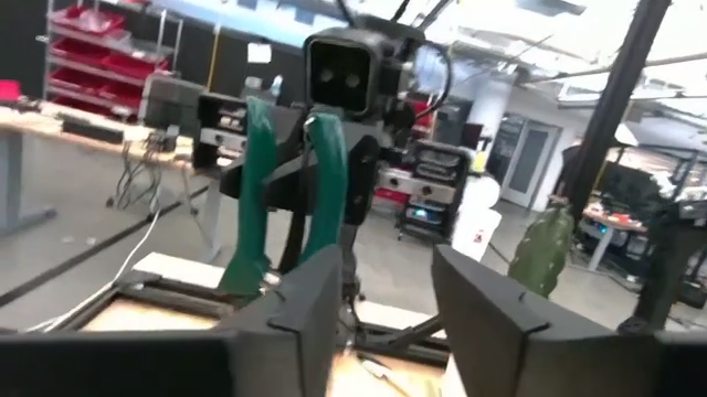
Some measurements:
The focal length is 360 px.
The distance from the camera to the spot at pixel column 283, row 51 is 4.7 m.
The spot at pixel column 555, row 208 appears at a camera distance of 0.5 m.
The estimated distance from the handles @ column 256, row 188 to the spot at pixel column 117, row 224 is 3.1 m.
